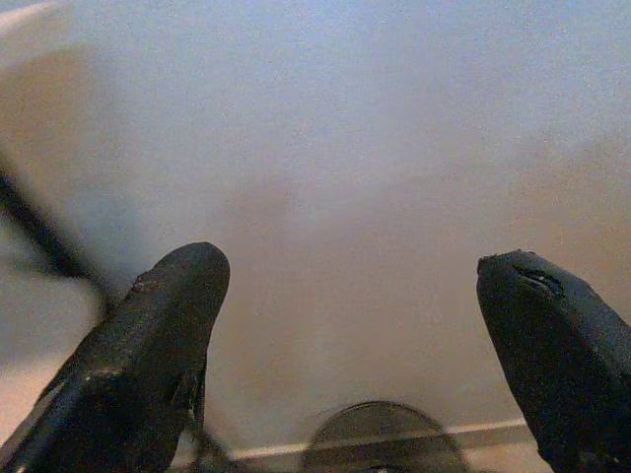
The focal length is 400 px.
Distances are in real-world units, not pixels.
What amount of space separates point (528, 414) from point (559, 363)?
0.056 ft

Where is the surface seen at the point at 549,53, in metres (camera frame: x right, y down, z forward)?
(0.174, -0.138, 0.302)

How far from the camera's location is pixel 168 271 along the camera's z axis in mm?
80

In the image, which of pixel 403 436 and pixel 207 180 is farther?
pixel 403 436

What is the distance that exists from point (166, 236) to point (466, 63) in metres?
0.311

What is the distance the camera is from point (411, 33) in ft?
0.941

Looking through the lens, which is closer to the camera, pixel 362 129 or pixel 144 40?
pixel 144 40

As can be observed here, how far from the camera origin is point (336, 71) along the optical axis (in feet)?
0.995

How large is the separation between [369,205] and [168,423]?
343mm

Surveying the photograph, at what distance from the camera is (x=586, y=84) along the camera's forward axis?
12.61 inches

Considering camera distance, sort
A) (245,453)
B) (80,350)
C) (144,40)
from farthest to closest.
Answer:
(245,453) → (144,40) → (80,350)

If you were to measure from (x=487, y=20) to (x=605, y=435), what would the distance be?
0.298 metres

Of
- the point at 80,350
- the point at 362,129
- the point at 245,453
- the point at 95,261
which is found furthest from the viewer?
the point at 245,453

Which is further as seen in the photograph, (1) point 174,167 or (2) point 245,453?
(2) point 245,453

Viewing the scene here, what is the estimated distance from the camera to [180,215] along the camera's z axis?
1.260ft

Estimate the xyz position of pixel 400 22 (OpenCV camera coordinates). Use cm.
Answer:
(5.7, -15.1, 28.1)

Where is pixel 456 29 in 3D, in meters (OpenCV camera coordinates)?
(0.099, -0.149, 0.286)

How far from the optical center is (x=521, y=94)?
0.323m

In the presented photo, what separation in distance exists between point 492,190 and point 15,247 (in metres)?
0.440

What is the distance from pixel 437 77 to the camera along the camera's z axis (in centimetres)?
31.1

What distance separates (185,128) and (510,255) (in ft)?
0.954

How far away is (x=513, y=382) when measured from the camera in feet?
0.280

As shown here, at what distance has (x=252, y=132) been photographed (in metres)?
0.334
